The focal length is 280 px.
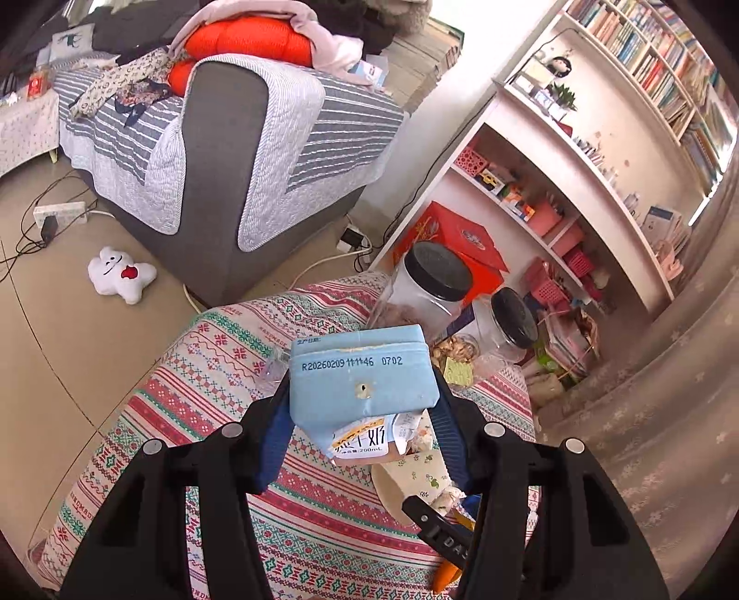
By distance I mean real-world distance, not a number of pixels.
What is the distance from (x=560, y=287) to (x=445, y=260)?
0.993 meters

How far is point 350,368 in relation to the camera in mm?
96

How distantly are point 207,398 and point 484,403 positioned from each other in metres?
0.436

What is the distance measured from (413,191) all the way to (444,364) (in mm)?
883

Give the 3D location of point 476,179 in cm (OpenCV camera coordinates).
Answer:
(40.0, -44.4, 88.2)

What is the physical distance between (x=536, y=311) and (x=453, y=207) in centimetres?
55.9

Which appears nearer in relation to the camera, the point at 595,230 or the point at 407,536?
the point at 407,536

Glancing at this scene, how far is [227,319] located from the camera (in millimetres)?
326

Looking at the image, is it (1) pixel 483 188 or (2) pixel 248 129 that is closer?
(2) pixel 248 129

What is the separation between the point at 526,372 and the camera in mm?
995

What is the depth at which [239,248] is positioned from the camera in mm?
450

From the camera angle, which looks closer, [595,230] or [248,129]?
[248,129]

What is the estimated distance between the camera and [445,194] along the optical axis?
108.0cm

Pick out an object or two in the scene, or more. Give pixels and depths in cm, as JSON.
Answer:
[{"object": "counter", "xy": [221, 369], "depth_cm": 28.1}, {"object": "blue milk carton", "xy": [363, 374], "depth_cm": 9.4}]

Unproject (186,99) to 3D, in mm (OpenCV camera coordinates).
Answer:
(-285, -329, 297)

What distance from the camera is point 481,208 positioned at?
3.502 feet

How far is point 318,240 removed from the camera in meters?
0.956

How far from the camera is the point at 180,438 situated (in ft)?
0.687
